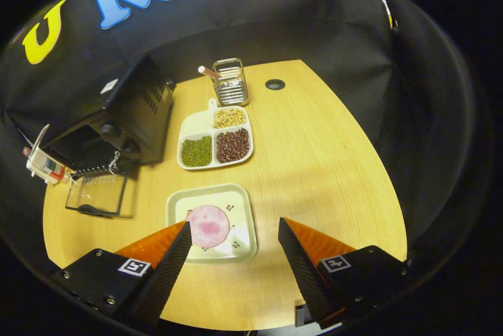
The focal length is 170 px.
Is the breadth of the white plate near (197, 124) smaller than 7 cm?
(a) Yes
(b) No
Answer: b
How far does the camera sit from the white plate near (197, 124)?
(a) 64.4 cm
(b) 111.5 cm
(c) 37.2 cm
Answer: c
